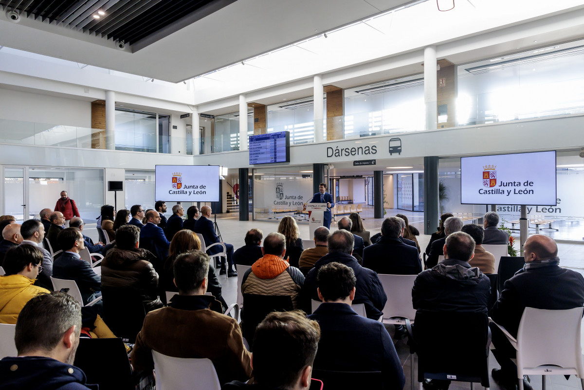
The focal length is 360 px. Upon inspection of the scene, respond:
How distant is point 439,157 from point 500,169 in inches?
203

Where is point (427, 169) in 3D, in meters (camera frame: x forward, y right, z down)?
(11.43, 4.31, -0.80)

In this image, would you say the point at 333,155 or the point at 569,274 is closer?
the point at 569,274

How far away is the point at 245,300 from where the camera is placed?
2.68 meters

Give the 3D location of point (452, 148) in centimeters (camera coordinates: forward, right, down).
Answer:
(1084, 485, -139)

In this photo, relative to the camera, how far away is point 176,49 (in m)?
6.76

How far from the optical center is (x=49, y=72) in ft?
48.0

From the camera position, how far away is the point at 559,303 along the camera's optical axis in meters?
2.36

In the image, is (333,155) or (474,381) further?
(333,155)

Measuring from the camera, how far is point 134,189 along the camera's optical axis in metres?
16.7

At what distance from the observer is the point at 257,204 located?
1700 cm

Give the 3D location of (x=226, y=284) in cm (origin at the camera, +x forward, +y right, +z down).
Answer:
(591, -109, 147)

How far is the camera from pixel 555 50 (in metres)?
11.0

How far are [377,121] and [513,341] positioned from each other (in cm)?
1092

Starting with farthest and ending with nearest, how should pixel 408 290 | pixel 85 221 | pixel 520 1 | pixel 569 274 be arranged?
pixel 85 221, pixel 520 1, pixel 408 290, pixel 569 274

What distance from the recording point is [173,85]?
1814cm

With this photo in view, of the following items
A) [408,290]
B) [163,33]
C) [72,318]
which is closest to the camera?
[72,318]

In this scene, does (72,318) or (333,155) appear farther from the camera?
(333,155)

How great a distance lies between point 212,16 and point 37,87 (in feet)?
42.2

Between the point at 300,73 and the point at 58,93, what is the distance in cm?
1054

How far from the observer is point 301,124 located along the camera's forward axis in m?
15.2

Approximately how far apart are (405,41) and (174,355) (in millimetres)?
12532

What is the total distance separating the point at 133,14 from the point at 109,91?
12.7m
